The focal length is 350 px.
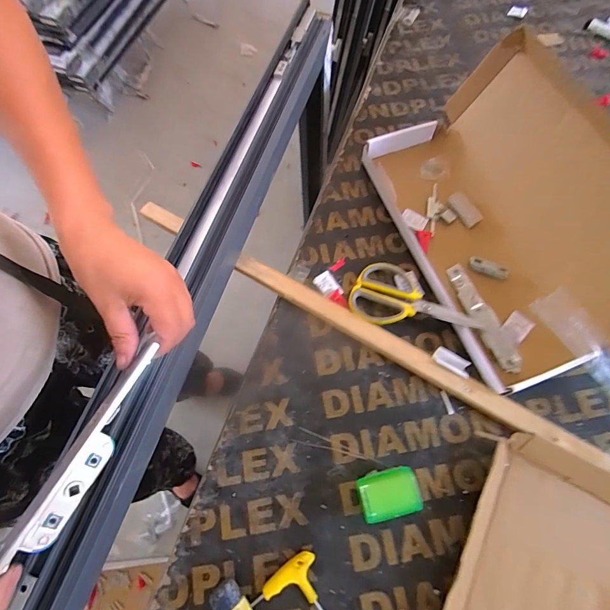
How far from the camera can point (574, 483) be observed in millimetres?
403

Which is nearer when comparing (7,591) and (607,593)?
(7,591)

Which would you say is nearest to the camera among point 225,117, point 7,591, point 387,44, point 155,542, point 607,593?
point 7,591

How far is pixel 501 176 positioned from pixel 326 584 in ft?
1.845

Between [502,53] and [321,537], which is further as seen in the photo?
[502,53]

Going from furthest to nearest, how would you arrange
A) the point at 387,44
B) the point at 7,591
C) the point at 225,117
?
the point at 225,117 → the point at 387,44 → the point at 7,591

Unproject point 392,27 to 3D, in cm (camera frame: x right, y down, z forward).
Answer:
(17.9, -56.9, 72.7)

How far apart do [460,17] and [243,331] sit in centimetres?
110.8

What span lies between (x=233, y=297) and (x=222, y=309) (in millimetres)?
68

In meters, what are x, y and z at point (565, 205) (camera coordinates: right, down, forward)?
(0.334, -0.127, 0.455)

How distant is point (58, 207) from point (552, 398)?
0.571 m

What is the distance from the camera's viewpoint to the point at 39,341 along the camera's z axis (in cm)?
35.1

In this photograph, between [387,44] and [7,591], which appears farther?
[387,44]

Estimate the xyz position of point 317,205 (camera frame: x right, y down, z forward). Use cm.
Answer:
(1.9, -15.4, 54.9)

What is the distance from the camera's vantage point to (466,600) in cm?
36.7

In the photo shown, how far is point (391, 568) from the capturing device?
381 mm

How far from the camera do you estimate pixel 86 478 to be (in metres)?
0.269

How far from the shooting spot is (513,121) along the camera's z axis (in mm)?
505

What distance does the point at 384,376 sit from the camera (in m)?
0.454

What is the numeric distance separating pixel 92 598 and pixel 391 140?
1.449 metres

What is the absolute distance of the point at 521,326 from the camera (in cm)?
47.2

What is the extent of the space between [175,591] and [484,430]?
1.278 feet

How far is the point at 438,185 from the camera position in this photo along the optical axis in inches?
22.39
